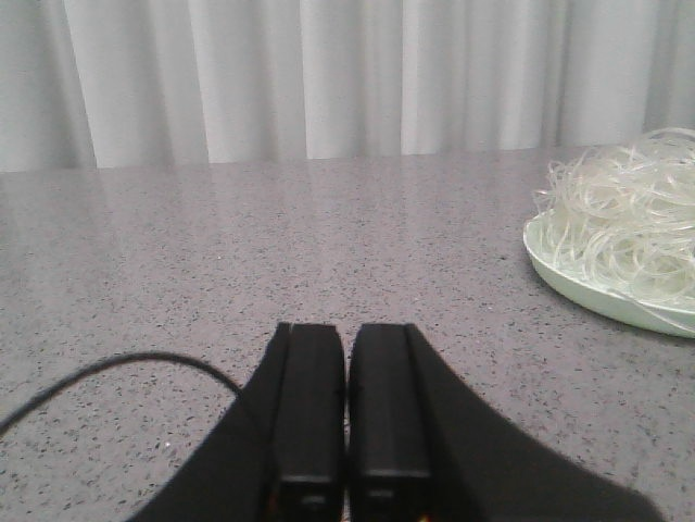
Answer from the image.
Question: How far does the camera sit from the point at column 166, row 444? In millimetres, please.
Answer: about 231 mm

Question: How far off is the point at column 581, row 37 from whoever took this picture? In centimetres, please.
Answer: about 67.4 cm

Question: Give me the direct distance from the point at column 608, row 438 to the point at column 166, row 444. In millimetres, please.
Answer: about 185 mm

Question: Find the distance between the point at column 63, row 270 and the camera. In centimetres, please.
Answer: about 41.5 cm

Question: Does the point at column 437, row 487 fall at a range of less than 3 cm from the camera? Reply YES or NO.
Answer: NO

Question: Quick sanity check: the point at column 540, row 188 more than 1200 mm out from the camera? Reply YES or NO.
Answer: NO

